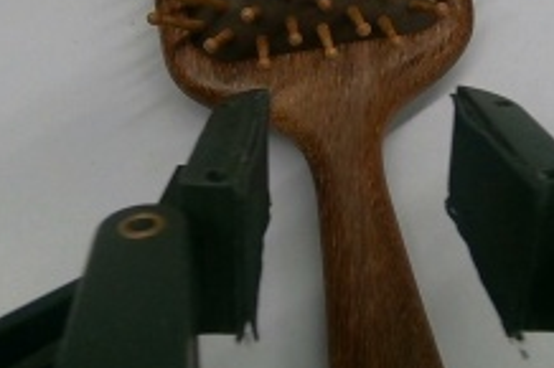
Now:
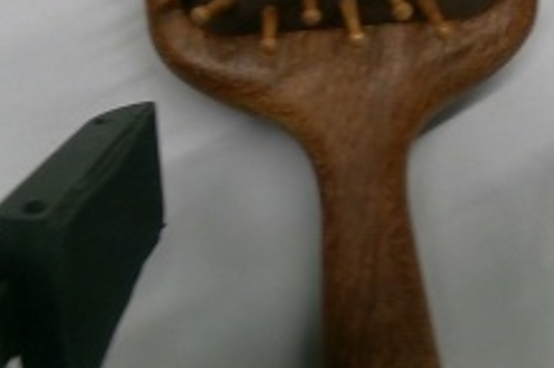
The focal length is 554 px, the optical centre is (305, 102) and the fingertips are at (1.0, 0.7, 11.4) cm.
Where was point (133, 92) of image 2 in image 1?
[155, 117]
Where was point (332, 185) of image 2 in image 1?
[323, 171]
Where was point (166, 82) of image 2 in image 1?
[181, 105]
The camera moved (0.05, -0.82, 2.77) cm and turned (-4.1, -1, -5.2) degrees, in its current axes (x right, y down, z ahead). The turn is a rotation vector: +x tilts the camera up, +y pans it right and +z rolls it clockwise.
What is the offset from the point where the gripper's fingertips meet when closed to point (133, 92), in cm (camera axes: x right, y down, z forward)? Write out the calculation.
In image 1: (155, 117)
Lens distortion: small
With the camera's turn undone = (155, 117) rotated by (4.1, 1, 5.2) degrees = (166, 64)
Parallax in x = 166 - 133 = 33 px
Pixels from centre = 166 - 305 = -139 px
Depth = (focal length * move right - pixels from centre * move ahead) / parallax = (554 * 0.05 - (-139) * 2.77) / 33 = (27.7 - (-385.03)) / 33 = 412.73 / 33 = 12.5 cm
Right of the camera = (x - centre x) * depth / focal length = (133 - 305) * 12.5 / 554 = -3.9 cm
Down from the camera = (y - centre y) * depth / focal length = (92 - 102) * 12.5 / 554 = -0.2 cm
From the fingertips = (right, down, depth) - fingertips = (-3.9, -0.2, 12.5) - (1.0, 0.7, 11.4) = (-4.9, -0.9, 1.1) cm
Between the fingers? maybe
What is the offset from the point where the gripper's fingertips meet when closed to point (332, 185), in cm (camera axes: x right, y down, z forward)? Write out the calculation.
In image 1: (323, 171)
Lens distortion: small
With the camera's turn undone = (323, 171) rotated by (4.1, 1, 5.2) degrees = (328, 133)
Parallax in y = 133 - 185 = -52 px
Pixels from centre = 133 - 102 = 31 px
Depth = (focal length * move down - pixels from centre * move ahead) / parallax = (554 * (-0.82) - 31 * 2.77) / (-52) = (-454.28 - 85.87) / (-52) = -540.15 / (-52) = 10.4 cm
Right of the camera = (x - centre x) * depth / focal length = (332 - 305) * 10.4 / 554 = 0.5 cm
Down from the camera = (y - centre y) * depth / focal length = (185 - 102) * 10.4 / 554 = 1.6 cm
From the fingertips = (right, down, depth) - fingertips = (0.5, 1.6, 10.4) - (1.0, 0.7, 11.4) = (-0.5, 0.9, -1.0) cm
Between the fingers? yes
